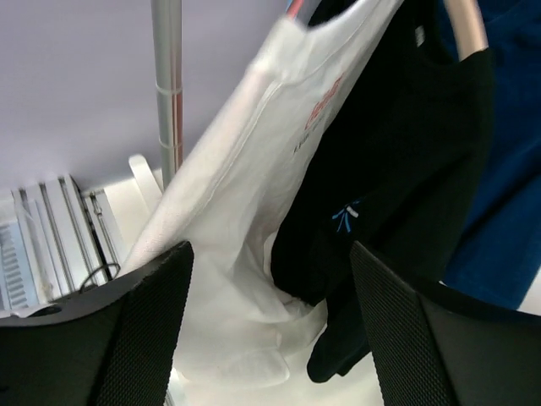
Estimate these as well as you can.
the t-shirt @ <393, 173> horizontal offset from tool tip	106 millimetres to the right.
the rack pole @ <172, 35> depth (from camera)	236 millimetres.
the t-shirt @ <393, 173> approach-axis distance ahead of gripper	124 millimetres.
